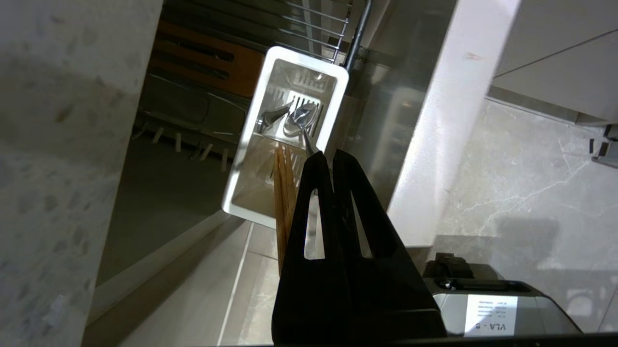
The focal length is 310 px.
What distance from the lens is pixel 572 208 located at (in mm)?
824

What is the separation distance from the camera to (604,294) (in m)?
0.85

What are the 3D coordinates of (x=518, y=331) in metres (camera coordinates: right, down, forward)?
(0.427, 0.310, 0.624)

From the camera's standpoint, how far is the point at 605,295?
848 millimetres

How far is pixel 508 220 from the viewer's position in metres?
0.85

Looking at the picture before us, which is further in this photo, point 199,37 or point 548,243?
point 548,243

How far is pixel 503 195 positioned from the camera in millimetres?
842

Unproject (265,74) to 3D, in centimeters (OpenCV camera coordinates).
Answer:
(-4.0, -10.0, 30.4)

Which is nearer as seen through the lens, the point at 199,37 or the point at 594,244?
the point at 199,37

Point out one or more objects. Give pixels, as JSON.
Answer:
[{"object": "utensil caddy", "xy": [251, 190]}, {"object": "fork", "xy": [302, 126]}]

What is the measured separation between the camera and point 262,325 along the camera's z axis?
0.92m

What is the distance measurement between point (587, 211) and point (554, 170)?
144 millimetres

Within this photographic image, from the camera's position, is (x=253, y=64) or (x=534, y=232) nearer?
(x=253, y=64)

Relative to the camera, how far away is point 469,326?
0.62 meters

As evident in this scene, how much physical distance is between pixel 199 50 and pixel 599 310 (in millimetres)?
1173

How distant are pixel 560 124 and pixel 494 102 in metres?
0.18

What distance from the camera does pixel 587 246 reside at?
834 mm

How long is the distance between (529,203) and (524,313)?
33.7cm
